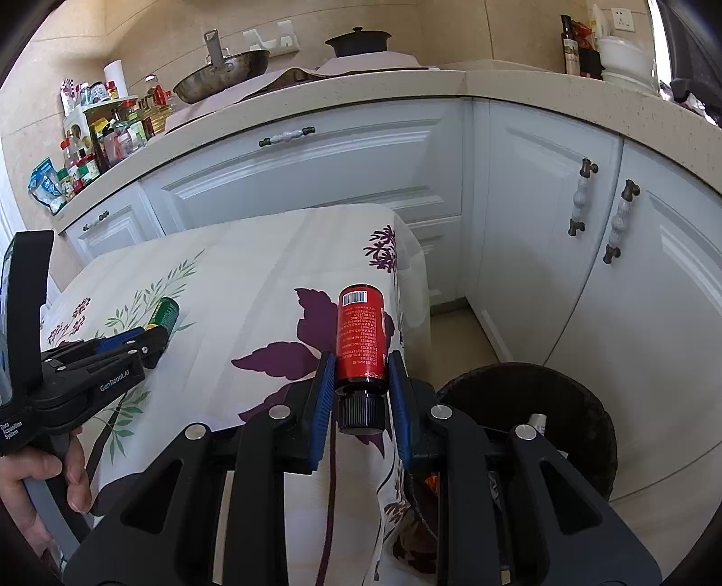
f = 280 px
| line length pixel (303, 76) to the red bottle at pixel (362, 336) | 60 cm |
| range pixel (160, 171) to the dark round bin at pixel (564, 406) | 88 cm |
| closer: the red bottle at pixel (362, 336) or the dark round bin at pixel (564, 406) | The red bottle |
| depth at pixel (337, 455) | 12 cm |
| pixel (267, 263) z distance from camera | 27 cm |
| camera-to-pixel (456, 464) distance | 6 cm |
